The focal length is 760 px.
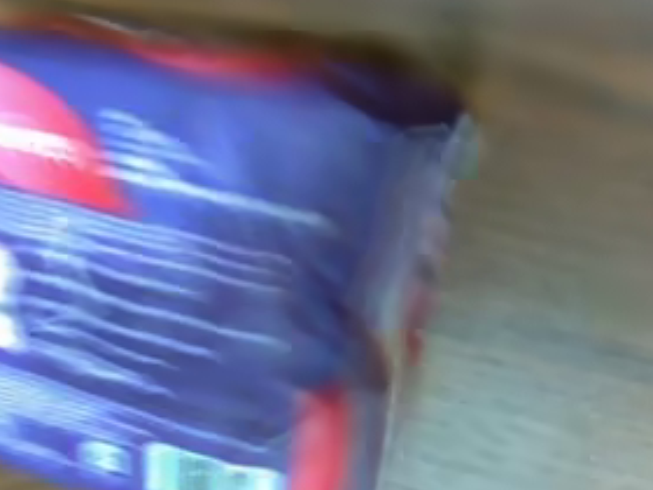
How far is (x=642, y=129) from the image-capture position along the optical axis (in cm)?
18.2

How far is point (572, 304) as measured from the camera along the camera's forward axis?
0.20m

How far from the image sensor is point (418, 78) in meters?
0.19

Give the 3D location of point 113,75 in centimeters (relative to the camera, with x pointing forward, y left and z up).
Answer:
(15.2, 4.3, 3.4)

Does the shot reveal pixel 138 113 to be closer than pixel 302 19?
Yes

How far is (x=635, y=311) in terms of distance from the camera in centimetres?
19.6

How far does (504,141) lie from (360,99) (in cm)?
6.1

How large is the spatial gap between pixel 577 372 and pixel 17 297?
0.479 feet

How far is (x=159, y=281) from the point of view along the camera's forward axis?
163 mm

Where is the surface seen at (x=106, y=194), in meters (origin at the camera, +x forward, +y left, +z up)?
(0.160, 0.047, 0.010)

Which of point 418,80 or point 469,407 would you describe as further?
point 469,407

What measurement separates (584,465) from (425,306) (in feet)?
0.21

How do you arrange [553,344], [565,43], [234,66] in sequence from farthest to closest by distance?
[553,344]
[565,43]
[234,66]

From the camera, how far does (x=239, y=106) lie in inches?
5.62

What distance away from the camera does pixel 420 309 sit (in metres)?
0.21

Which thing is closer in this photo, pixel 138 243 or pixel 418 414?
pixel 138 243

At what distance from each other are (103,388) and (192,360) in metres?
0.03

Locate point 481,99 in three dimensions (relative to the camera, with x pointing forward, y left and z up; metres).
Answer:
(0.191, -0.038, 0.035)

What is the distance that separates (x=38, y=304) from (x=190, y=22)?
8.5cm

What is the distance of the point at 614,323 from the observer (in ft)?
0.65

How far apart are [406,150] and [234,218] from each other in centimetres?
3.6

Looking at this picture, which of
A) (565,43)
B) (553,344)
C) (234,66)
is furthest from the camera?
(553,344)

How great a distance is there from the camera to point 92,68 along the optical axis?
154 millimetres
